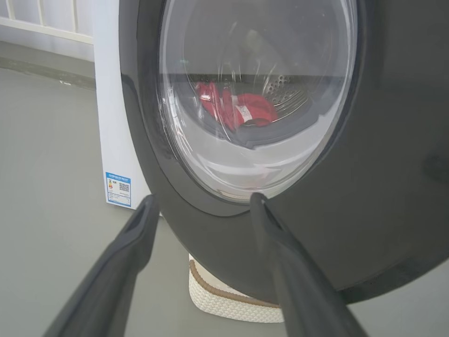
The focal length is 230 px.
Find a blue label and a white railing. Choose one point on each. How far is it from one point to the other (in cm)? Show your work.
Blue label: at (119, 189), depth ≈ 60.7 cm
White railing: at (22, 18), depth ≈ 101.2 cm
Difference across the image ≈ 99.5 cm
Depth difference = 101.2 - 60.7 = 40.5 cm
Straight-line distance = sqrt(difference across the image^2 + depth difference^2) = sqrt(99.5^2 + 40.5^2) = 107.4 cm
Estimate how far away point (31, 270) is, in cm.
45.3
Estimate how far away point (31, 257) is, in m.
0.471
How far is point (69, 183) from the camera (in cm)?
64.1
